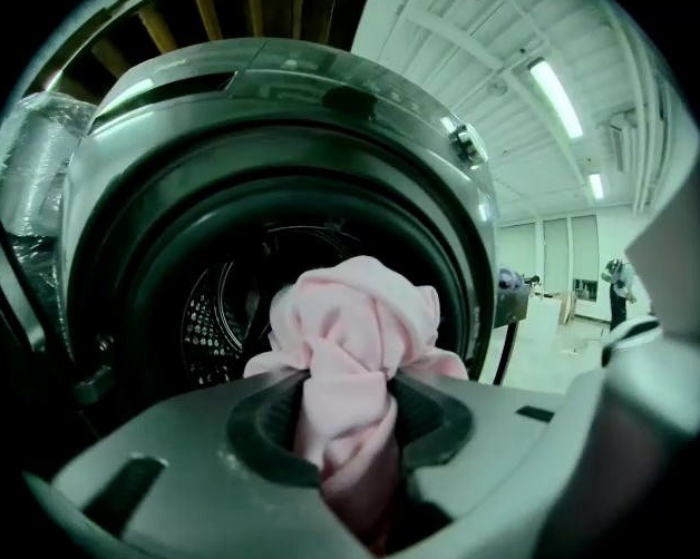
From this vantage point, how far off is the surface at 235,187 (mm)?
Its depth is about 91 mm.
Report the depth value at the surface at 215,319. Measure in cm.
Roughly 41 cm from the viewpoint.
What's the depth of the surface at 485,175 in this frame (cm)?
19 cm.
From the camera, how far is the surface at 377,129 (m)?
It's 0.11 m away.
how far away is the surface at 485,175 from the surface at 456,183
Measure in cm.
About 11 cm.
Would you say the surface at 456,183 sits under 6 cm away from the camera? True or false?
false
